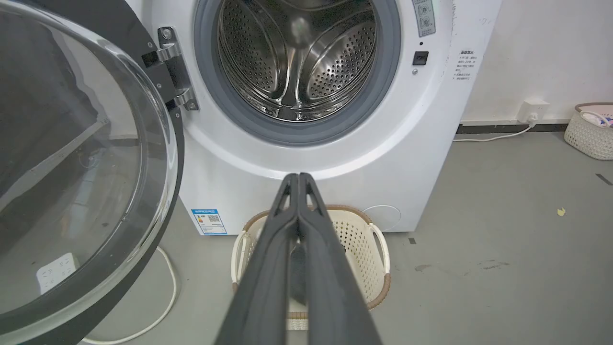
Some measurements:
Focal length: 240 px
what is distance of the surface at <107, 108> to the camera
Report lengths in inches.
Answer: 10.8 inches
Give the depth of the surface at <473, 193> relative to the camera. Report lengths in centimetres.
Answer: 77.7 centimetres
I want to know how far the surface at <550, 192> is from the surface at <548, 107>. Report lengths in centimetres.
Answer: 45.6 centimetres
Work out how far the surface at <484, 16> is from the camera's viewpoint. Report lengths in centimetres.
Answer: 32.4 centimetres
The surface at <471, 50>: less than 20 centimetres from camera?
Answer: no
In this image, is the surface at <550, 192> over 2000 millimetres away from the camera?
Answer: no
